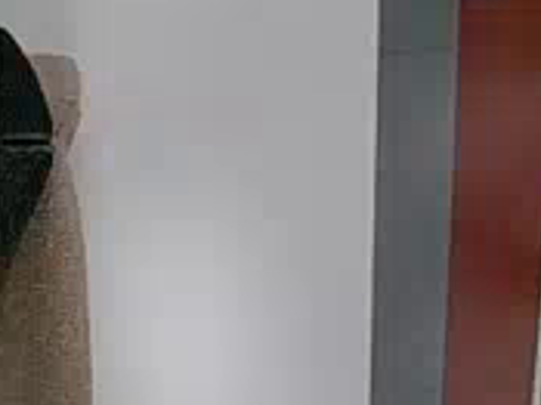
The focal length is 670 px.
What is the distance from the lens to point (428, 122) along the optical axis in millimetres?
2066

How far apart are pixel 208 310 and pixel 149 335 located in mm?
47

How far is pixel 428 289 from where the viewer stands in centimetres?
226.2

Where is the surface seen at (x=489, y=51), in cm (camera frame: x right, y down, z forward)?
(76.2, -52.6, 227.6)

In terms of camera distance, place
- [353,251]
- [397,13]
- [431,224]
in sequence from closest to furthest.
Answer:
1. [353,251]
2. [397,13]
3. [431,224]

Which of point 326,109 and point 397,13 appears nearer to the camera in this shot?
point 326,109

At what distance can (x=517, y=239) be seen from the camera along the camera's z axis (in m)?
2.713

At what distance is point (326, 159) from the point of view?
1.687 ft

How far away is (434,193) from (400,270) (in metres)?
0.281

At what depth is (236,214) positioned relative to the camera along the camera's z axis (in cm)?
46.0

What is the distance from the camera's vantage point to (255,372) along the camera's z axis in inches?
19.99

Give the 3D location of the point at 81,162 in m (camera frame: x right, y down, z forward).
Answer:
(-0.103, -0.022, 0.368)

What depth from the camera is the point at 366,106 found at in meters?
0.536

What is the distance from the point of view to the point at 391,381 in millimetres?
2209

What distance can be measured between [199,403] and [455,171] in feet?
6.291

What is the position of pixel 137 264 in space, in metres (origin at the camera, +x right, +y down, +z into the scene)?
(-0.080, 0.037, 0.410)

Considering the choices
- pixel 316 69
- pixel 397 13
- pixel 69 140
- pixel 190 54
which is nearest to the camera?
pixel 69 140

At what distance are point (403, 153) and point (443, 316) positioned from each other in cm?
70.1

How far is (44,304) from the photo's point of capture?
1.076ft

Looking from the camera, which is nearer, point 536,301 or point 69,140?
point 69,140

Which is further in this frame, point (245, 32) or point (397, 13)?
point (397, 13)

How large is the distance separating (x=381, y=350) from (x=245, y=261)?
1.745 metres

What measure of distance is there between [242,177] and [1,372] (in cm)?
19.4
